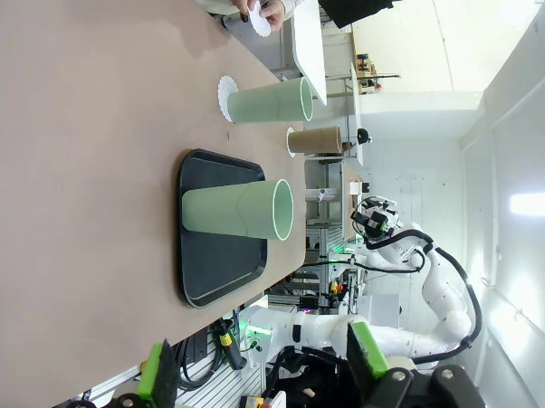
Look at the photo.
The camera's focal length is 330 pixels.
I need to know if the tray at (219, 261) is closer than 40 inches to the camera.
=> yes
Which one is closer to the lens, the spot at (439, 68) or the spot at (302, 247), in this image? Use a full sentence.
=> Between the spot at (302, 247) and the spot at (439, 68), the nearer to the camera turns out to be the spot at (302, 247).
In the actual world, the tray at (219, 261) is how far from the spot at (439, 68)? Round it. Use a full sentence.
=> The Euclidean distance from the tray at (219, 261) to the spot at (439, 68) measures 143 inches.
